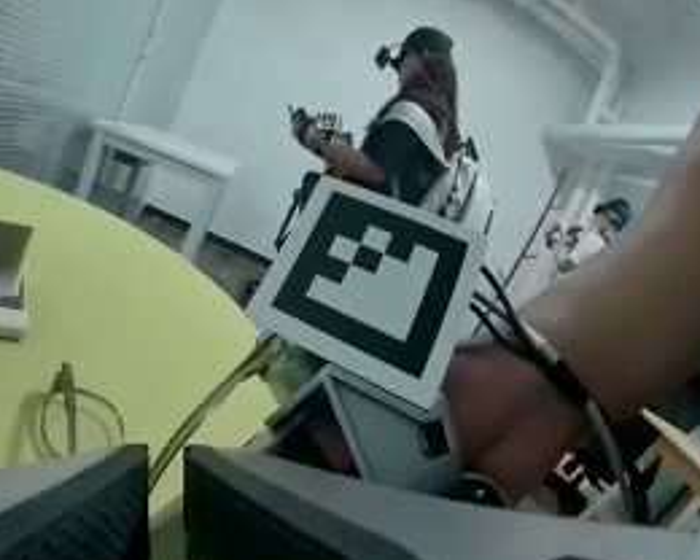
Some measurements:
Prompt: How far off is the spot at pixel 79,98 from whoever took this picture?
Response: That's 115.1 centimetres.

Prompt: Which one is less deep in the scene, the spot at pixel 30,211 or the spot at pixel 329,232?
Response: That's the spot at pixel 329,232.

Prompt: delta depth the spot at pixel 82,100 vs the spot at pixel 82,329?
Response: by 88.4 centimetres

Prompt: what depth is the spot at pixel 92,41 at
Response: It's roughly 105.8 centimetres from the lens.

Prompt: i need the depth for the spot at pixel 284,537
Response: 6.7 centimetres.

